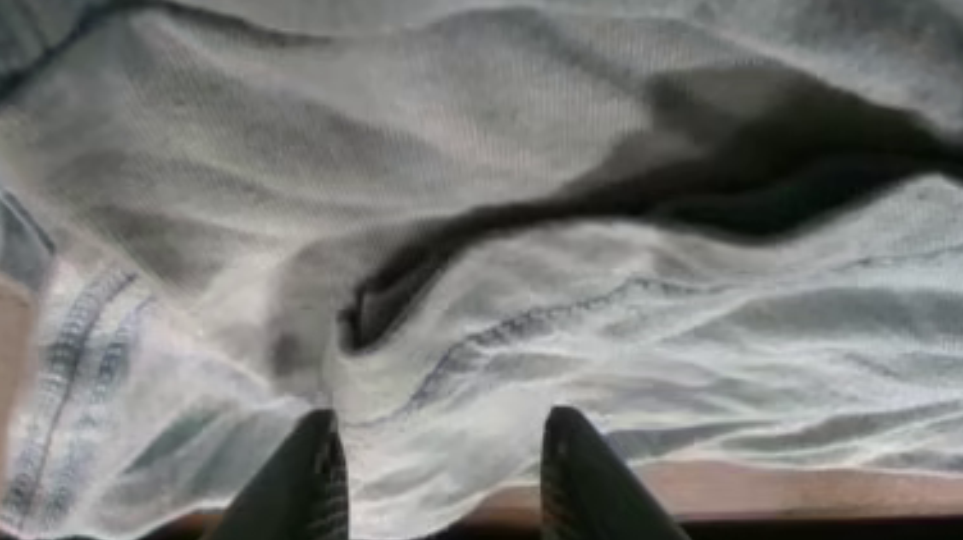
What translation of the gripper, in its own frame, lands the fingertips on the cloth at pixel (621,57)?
0.021 m to the right; 0.040 m up; 0.023 m forward
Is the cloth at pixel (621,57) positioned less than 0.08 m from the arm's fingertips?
yes
